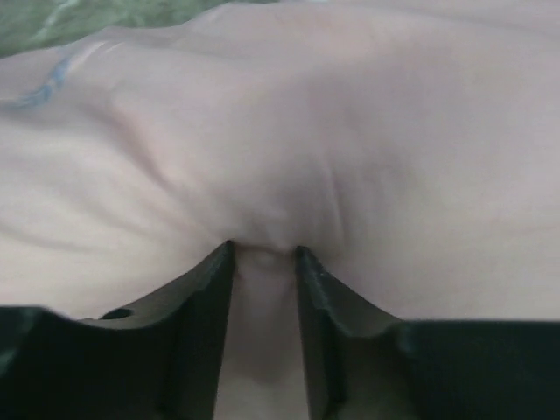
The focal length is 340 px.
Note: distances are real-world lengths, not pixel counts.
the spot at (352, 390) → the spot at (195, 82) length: 0.143 m
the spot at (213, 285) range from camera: 0.103 m
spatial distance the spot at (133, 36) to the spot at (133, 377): 0.174 m
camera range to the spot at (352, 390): 0.053 m
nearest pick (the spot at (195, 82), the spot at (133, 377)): The spot at (133, 377)
